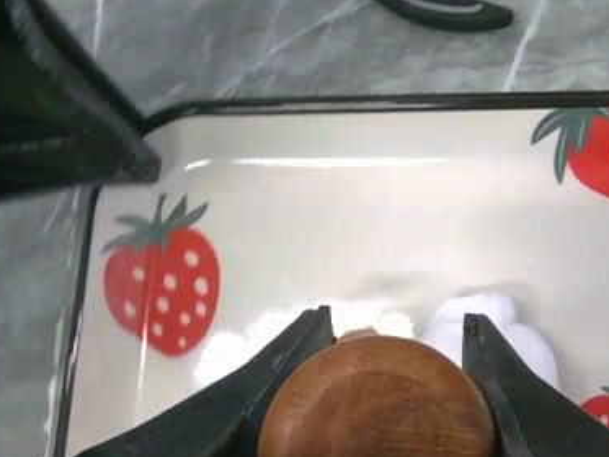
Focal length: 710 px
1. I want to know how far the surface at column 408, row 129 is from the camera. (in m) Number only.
0.280
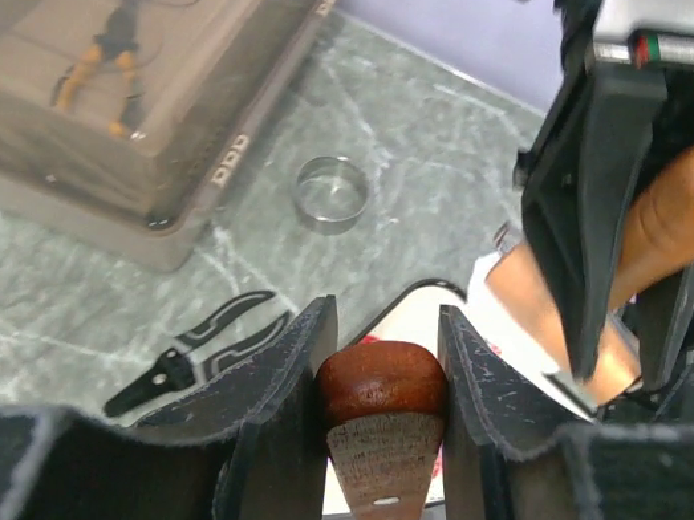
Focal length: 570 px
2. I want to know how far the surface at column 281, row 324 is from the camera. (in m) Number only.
0.561
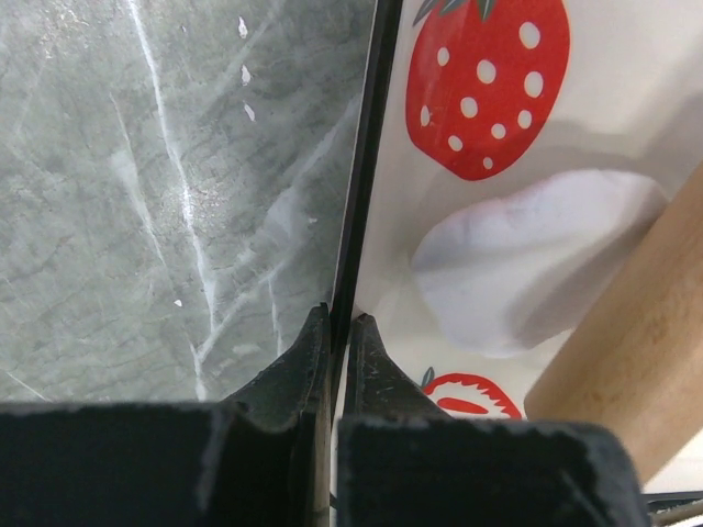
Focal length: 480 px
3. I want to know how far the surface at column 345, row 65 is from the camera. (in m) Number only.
0.116
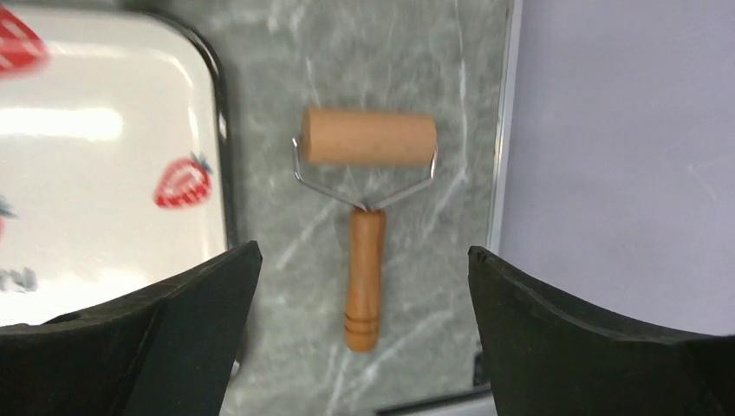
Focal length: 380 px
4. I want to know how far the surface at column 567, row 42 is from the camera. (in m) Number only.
0.323
